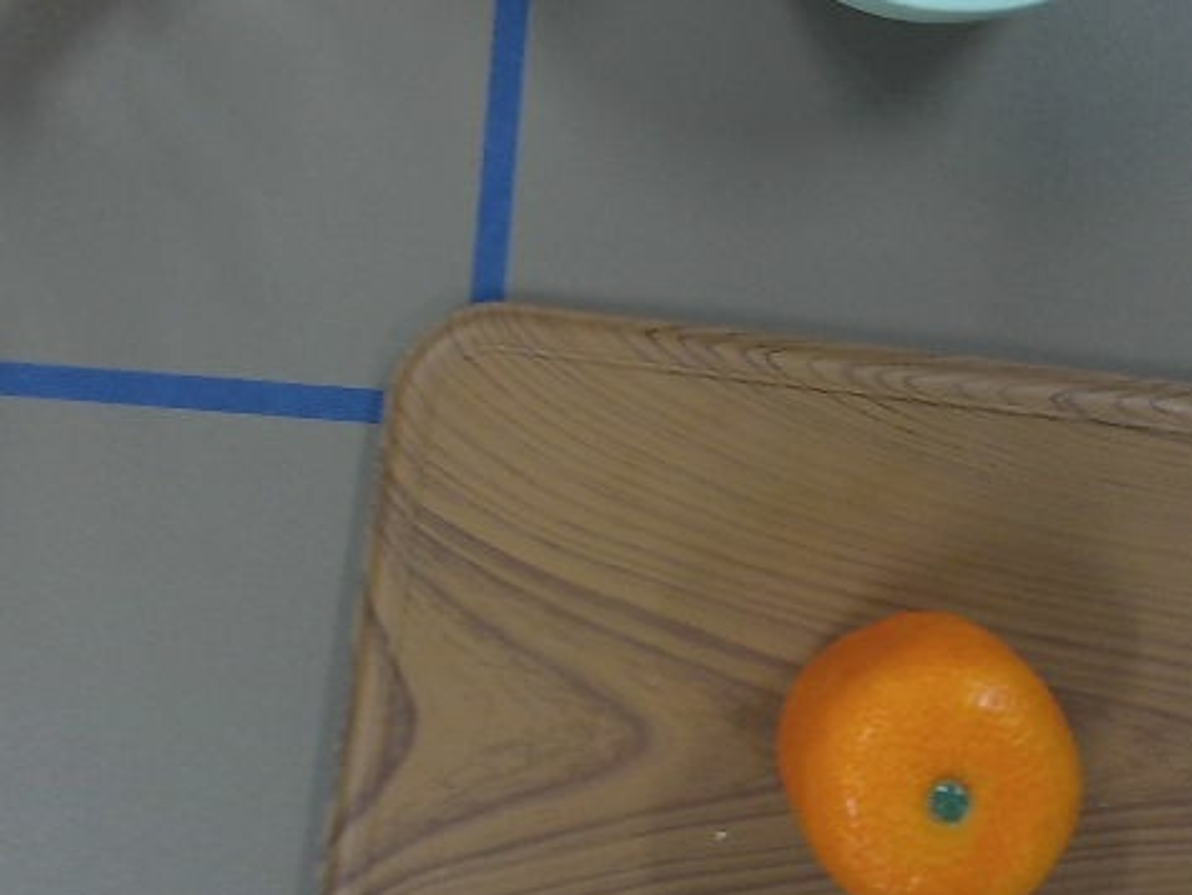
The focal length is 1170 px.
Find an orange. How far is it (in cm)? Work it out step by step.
Position in the image: (931, 767)
Endpoints: (808, 836), (1060, 709)
Apparent size = √((1060 - 808)² + (836 - 709)²) = 282 px
Real size ≈ 6.9 cm
Depth = focal length · real size / apparent size = 1170 · 6.9 / 282 = 28.6 cm
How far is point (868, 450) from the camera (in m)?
0.325
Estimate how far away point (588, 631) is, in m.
0.324
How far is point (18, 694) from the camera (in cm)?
33.8
